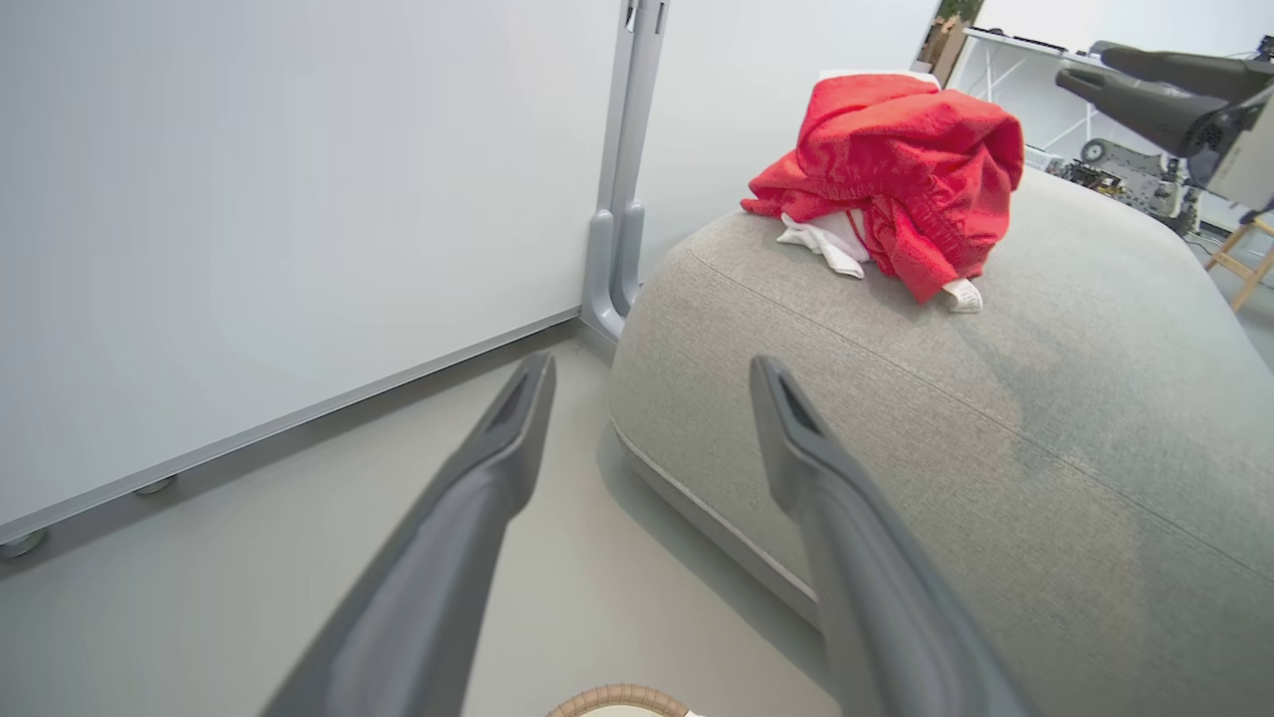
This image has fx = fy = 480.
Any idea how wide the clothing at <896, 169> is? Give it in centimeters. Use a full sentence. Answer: The span of the clothing at <896, 169> from edge to edge is 16.4 centimeters.
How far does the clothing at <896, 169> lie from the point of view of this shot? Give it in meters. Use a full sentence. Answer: The clothing at <896, 169> lies at roughly 0.347 meters from the camera.
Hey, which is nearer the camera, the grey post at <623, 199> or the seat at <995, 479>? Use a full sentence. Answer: Depth-wise, of the grey post at <623, 199> and the seat at <995, 479>, the nearer is the seat.
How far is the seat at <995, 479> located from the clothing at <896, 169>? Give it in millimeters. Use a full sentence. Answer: The distance of the seat at <995, 479> from the clothing at <896, 169> is about 222 millimeters.
